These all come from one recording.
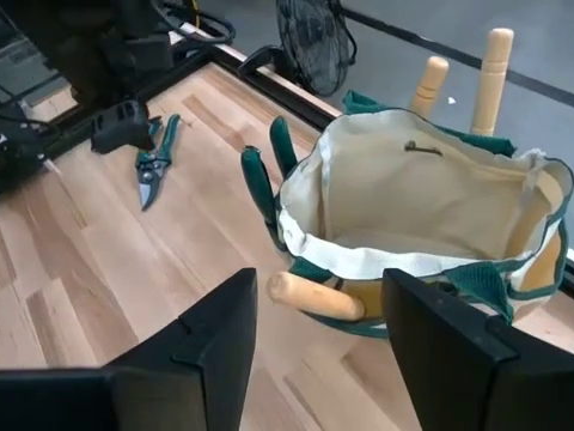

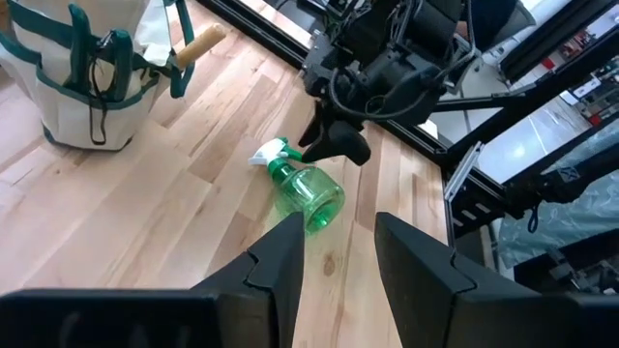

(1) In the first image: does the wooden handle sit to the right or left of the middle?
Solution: right
